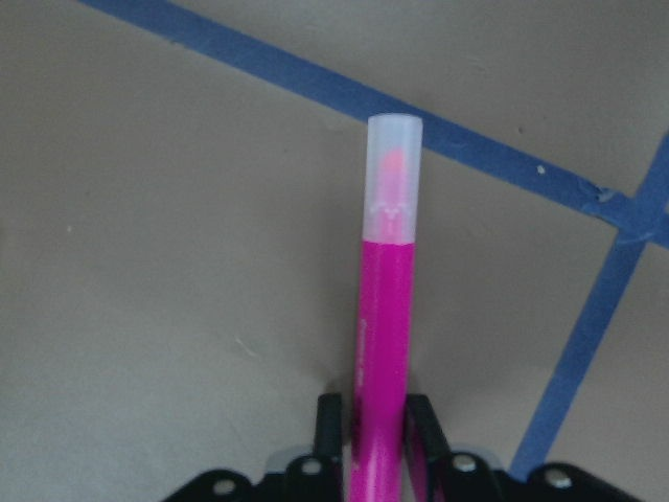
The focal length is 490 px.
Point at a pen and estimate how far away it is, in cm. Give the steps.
Location: (393, 133)
Opposite edges: (358, 307), (410, 309)
Apparent size = sqrt((410 - 358)^2 + (309 - 307)^2) = 52 px
Actual size: about 1.5 cm
Distance = focal length * actual size / apparent size = 490 * 1.5 / 52 = 14.1 cm
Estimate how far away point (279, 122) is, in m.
0.145
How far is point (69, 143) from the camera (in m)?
0.146
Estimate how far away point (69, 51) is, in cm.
14.3
